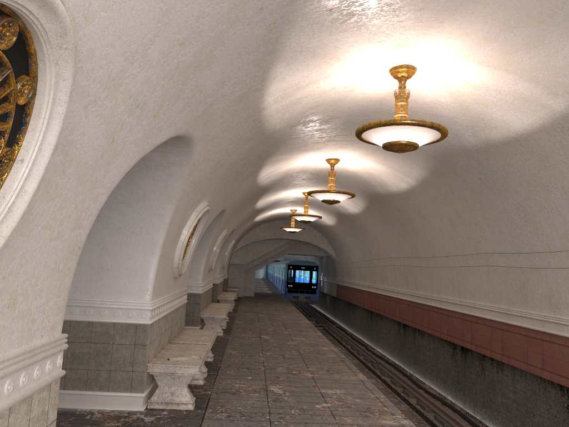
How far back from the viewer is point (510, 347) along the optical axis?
8.32 m

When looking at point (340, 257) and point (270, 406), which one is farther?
point (340, 257)

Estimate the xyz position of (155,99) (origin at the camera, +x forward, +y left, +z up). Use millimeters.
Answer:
(3188, 836, 735)

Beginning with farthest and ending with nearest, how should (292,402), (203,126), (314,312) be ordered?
(314,312)
(292,402)
(203,126)

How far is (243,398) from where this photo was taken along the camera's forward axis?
638cm

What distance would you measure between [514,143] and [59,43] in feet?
19.5

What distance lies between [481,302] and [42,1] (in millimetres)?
9384

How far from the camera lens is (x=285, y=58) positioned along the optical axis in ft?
14.7

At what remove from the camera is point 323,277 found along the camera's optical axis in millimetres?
29847

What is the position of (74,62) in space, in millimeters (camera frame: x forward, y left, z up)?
(1902, 810, 582)

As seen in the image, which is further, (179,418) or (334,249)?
(334,249)

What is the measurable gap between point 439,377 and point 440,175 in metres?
5.31

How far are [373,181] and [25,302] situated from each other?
9667 mm

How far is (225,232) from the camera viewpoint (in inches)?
521

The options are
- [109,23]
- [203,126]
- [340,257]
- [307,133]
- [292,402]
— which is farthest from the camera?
[340,257]

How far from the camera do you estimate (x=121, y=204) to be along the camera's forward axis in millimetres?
5580

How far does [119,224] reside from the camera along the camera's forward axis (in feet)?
18.7

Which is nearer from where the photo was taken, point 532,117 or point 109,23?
point 109,23

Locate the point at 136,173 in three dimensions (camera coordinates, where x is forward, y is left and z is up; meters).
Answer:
(5.28, 1.58, 0.43)

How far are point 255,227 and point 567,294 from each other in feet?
60.2

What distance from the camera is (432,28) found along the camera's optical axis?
4.59 metres

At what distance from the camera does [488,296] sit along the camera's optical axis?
9.15 meters

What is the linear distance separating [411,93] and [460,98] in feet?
1.97
